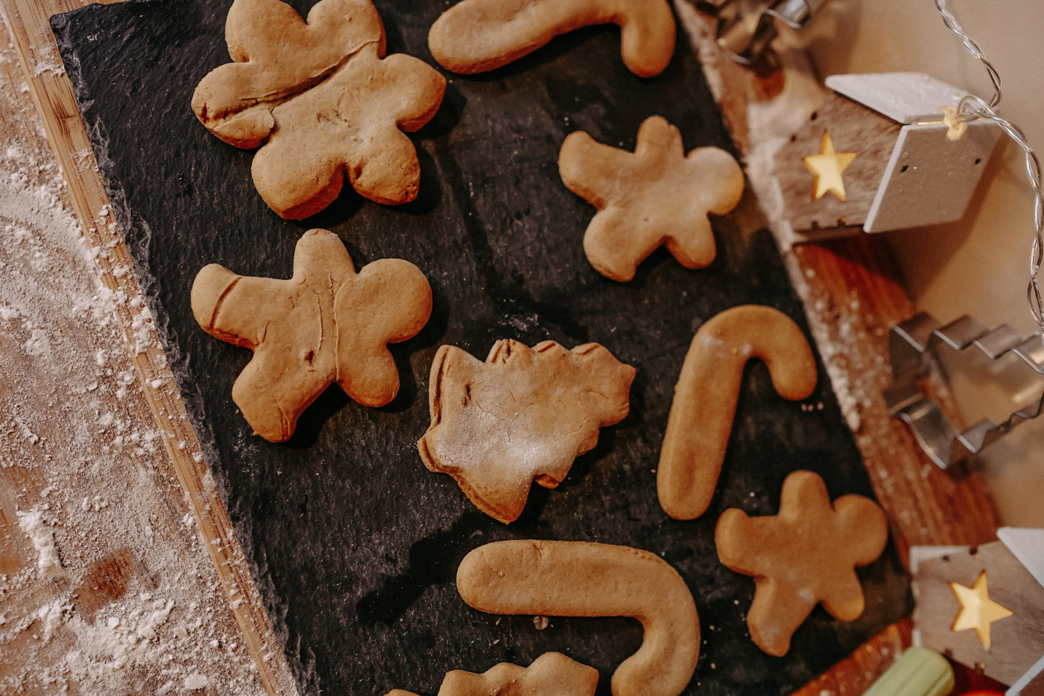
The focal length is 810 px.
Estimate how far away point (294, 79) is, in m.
0.34
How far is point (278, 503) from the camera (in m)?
0.33
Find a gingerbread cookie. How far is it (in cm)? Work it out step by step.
Position in the image: (313, 328)
Edge pixels: (211, 334), (430, 299)
Size in pixels = √((430 - 211)² + (334 - 299)²) = 222 px
True size ≈ 9.0 cm
Distance = focal length × true size / size in pixels = 810 × 9.0 / 222 = 32.8 cm
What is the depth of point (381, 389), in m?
0.34
